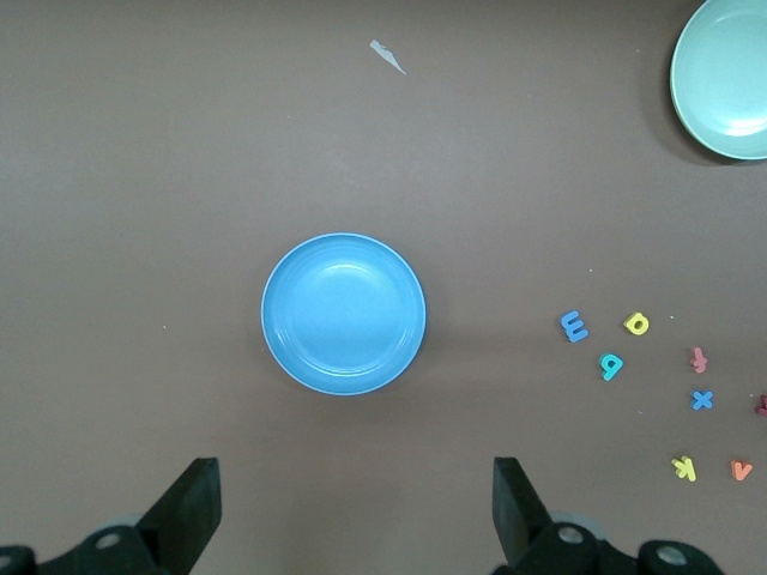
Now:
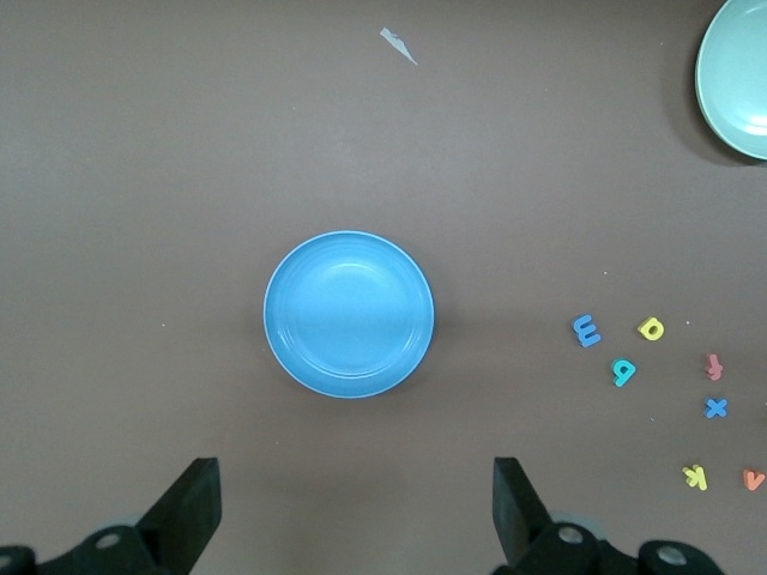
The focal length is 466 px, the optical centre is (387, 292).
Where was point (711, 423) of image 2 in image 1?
[698, 415]
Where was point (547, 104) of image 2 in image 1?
[530, 110]
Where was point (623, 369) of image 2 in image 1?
[611, 363]
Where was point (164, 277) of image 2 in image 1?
[165, 281]
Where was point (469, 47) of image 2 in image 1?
[454, 57]
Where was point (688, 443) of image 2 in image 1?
[676, 435]
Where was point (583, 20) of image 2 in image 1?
[562, 30]
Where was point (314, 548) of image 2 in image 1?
[313, 545]
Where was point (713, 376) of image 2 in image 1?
[698, 369]
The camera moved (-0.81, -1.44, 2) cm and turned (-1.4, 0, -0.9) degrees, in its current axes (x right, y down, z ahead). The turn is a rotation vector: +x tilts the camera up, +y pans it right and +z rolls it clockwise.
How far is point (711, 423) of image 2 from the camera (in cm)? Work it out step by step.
Match in image 1: (698, 415)
Lens distortion: small
Without the rotation = (698, 415) rotated by (1.4, 0, 0.9) degrees = (694, 408)
Shift in x = 694 - 711 = -17 px
Pixels from centre = 694 - 387 = 307 px
Depth = (focal length * move right - pixels from centre * move ahead) / shift = (466 * (-0.81) - 307 * 2) / (-17) = (-377.46 - 614) / (-17) = -991.46 / (-17) = 58.3 cm
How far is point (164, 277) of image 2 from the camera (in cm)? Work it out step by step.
Match in image 1: (165, 281)
Lens distortion: small
Without the rotation = (165, 281) rotated by (1.4, 0, 0.9) degrees = (165, 266)
Shift in y = 266 - 277 = -11 px
Pixels from centre = 266 - 292 = -26 px
Depth = (focal length * move down - pixels from centre * move ahead) / shift = (466 * (-1.44) - (-26) * 2) / (-11) = (-671.04 - (-52)) / (-11) = -619.04 / (-11) = 56.3 cm
